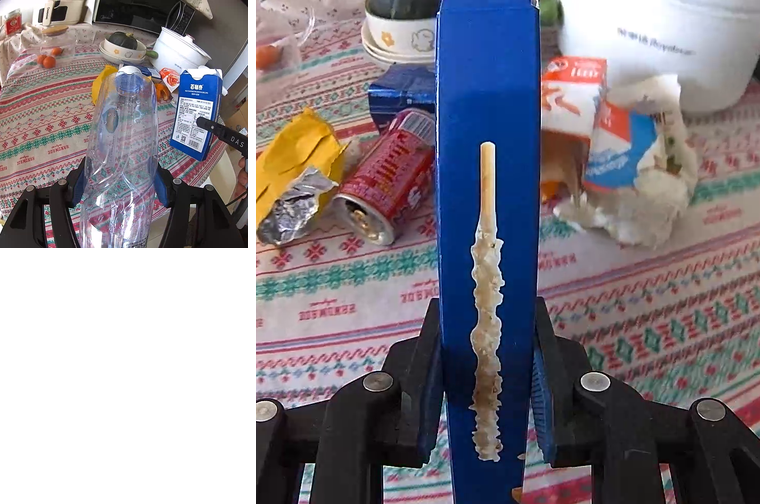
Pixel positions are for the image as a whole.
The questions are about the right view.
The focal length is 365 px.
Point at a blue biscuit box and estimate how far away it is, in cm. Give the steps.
Pixel: (489, 167)
Edges: (438, 234), (538, 234)
Span in the image = 538 − 438 = 100 px
True span ≈ 2.3 cm
Distance = focal length × true span / span in the image = 365 × 2.3 / 100 = 8.4 cm
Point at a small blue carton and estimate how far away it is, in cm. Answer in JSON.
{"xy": [402, 96], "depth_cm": 25.4}
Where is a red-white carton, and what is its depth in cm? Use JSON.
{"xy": [572, 96], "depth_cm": 21.6}
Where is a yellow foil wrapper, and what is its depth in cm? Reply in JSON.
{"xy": [293, 171], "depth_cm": 21.6}
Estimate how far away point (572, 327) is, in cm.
19.5
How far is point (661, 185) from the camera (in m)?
0.211
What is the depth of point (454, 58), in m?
0.075
